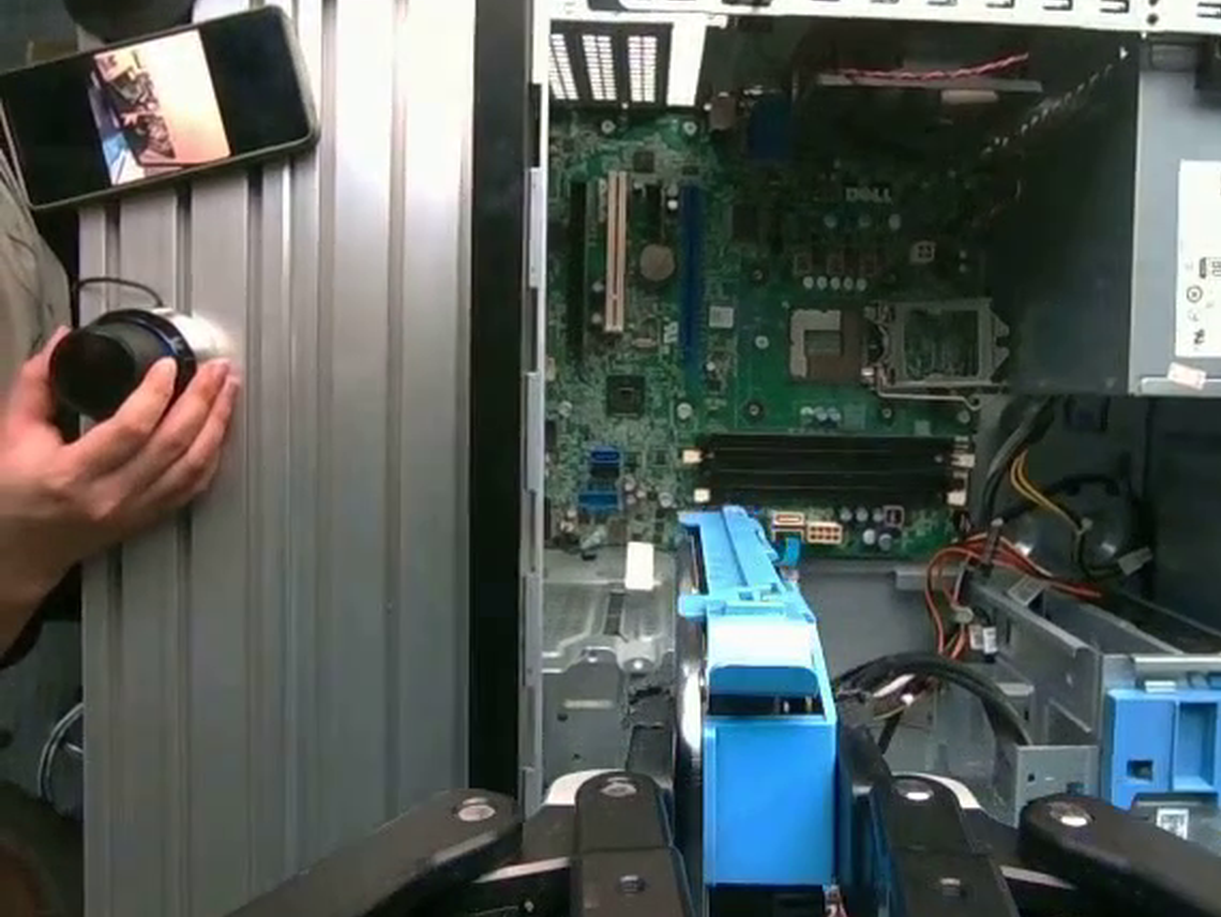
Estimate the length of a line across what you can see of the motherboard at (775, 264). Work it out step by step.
True size ≈ 22.3 cm
Opposite edges: (771, 527), (778, 110)
Size in pixels = √((778 - 771)² + (527 - 110)²) = 417 px
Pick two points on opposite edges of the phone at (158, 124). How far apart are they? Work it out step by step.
True size ≈ 7.7 cm
Opposite edges: (138, 42), (173, 182)
Size in pixels = √((173 - 138)² + (182 - 42)²) = 144 px
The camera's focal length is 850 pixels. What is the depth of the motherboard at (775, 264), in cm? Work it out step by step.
Distance from the camera = focal length · true size / size in pixels = 850 · 22.3 / 417 = 45.5 cm
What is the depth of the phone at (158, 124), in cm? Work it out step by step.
Distance from the camera = focal length · true size / size in pixels = 850 · 7.7 / 144 = 45.5 cm
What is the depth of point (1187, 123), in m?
0.33
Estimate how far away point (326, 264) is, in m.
0.47
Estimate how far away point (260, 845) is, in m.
0.48
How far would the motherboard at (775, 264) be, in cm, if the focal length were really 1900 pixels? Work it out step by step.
Distance from the camera = focal length · true size / size in pixels = 1900 · 22.3 / 417 = 101.6 cm
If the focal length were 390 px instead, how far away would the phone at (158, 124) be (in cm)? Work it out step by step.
Distance from the camera = focal length · true size / size in pixels = 390 · 7.7 / 144 = 20.9 cm
